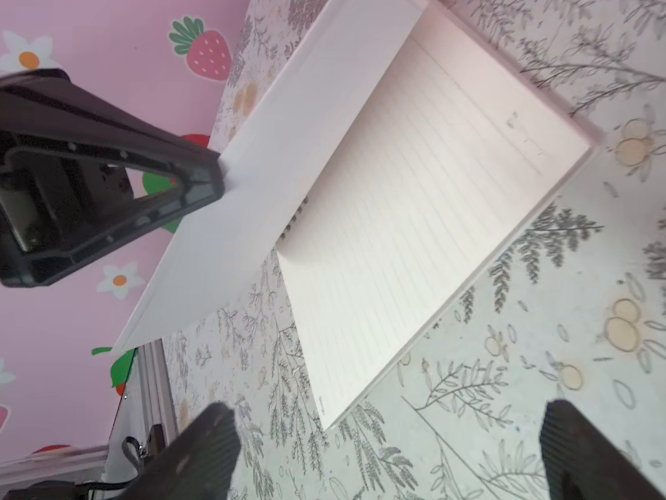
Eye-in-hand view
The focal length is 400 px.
Input: How far must the end effector travel sideways and vertically to aim directly at the white notebook at 457,152?
Output: right by 3.6 centimetres, then up by 1.8 centimetres
Input: How far does the white notebook at 457,152 lie from the point of view of this shot?
Output: 20.6 centimetres
